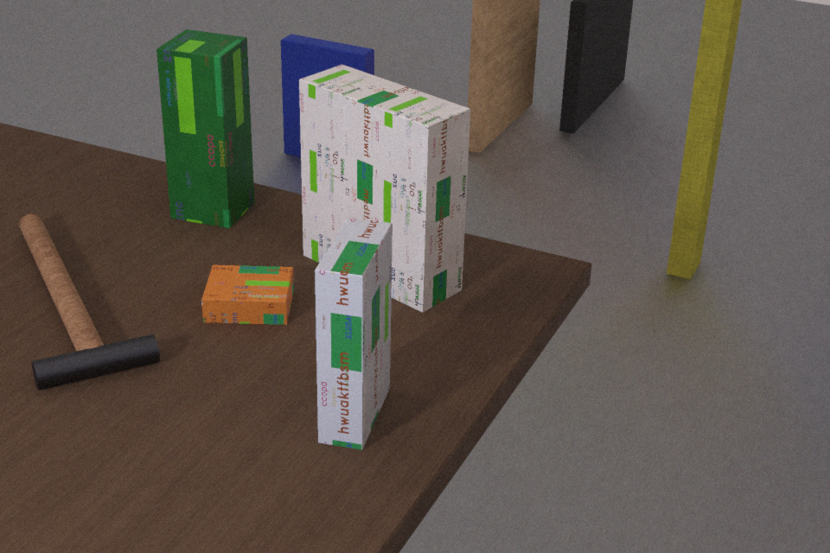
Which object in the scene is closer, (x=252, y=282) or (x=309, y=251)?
(x=252, y=282)

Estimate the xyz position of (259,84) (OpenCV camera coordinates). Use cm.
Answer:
(-53.3, -66.1, 423.7)

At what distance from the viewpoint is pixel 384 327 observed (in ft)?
3.479

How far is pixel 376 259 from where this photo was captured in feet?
3.267

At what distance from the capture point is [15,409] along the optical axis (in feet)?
3.540

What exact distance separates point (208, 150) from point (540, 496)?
1.266 m

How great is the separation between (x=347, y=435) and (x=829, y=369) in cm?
201.2

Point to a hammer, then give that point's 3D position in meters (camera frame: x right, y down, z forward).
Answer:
[78,323], at (-0.316, 0.044, 1.157)

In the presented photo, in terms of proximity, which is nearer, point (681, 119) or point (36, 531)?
point (36, 531)

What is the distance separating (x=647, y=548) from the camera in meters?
2.257

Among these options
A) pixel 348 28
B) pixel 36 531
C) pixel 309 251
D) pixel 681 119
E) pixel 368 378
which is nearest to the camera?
pixel 36 531

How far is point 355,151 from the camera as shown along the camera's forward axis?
1.215m

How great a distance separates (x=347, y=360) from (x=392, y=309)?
0.246 meters

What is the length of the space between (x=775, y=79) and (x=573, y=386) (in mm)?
2158

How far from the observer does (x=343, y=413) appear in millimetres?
1026

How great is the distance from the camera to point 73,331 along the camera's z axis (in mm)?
1153

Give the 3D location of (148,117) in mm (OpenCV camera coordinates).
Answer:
(-855, -509, 3956)

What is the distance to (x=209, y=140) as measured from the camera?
4.382ft
